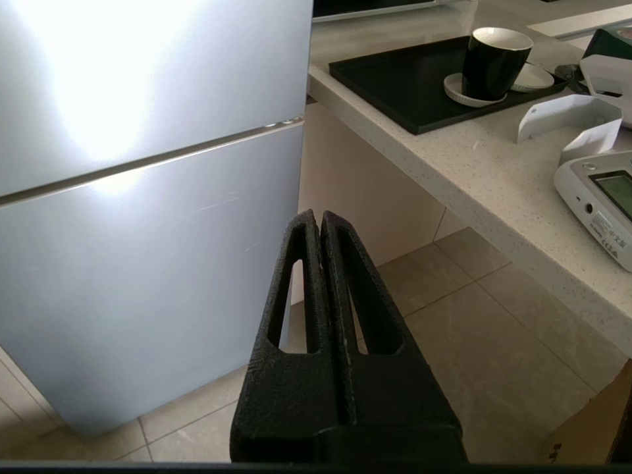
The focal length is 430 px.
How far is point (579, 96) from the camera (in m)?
0.618
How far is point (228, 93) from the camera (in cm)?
65.0
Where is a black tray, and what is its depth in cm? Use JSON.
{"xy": [396, 78], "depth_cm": 75.2}
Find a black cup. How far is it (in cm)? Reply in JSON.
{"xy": [499, 45], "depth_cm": 66.2}
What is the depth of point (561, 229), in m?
0.496
